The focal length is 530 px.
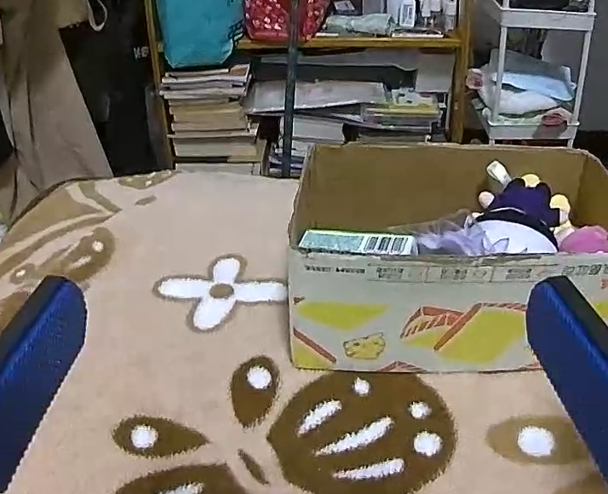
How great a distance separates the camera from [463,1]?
0.960 m

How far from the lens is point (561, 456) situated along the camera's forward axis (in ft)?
1.002

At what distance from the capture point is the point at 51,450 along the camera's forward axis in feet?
1.032

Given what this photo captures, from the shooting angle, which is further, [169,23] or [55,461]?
[169,23]

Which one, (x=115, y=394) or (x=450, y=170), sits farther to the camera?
(x=450, y=170)

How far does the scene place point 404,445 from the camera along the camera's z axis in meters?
0.327

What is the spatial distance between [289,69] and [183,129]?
315 mm

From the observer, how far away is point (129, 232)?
521 mm

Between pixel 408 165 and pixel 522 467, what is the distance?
0.255m

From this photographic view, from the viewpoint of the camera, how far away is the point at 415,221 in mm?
453

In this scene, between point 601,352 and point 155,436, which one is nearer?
point 601,352

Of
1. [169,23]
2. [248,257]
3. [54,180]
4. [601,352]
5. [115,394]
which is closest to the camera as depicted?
[601,352]

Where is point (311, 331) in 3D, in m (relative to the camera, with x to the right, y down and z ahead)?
(0.005, 0.058, 0.352)

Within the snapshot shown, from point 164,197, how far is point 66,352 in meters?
0.492

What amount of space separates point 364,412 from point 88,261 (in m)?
0.297

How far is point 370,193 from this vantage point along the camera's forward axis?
0.443 m

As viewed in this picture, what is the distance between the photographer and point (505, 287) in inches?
12.31

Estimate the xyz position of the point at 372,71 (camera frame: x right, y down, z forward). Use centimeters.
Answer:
(15.9, -40.1, 115.4)

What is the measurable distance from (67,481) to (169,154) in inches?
39.51

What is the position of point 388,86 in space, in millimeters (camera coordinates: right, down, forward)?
(199, -369, 1169)

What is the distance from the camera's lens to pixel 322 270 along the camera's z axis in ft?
1.040

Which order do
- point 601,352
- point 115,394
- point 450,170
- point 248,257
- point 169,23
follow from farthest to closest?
1. point 169,23
2. point 248,257
3. point 450,170
4. point 115,394
5. point 601,352

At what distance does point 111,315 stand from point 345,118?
865 mm
